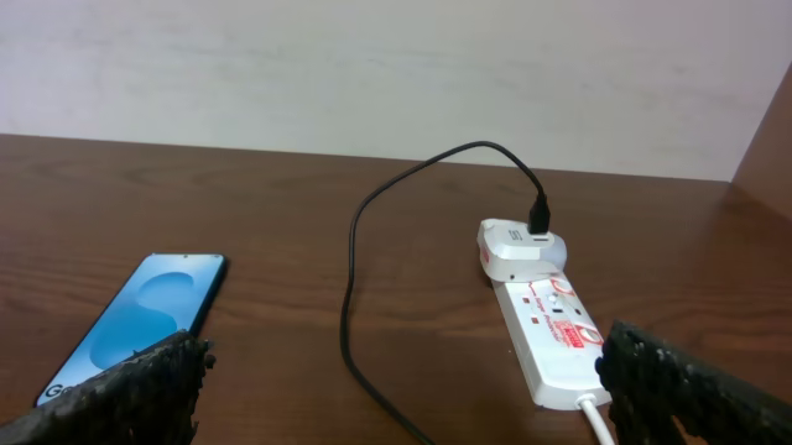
### From the jaws, how far left or right is the phone at (x=161, y=303)?
184 mm left.

### How far ahead of your fingertips is the phone at (x=161, y=303), counting only the way the gripper faces?
Around 188 mm forward.

### quick check: the white adapter at (x=557, y=339) left or right of the tool tip
For the white adapter at (x=557, y=339), it's right.

### Along the approach axis only, how far from the fingertips to the white adapter at (x=557, y=339)?
Close to 159 mm.

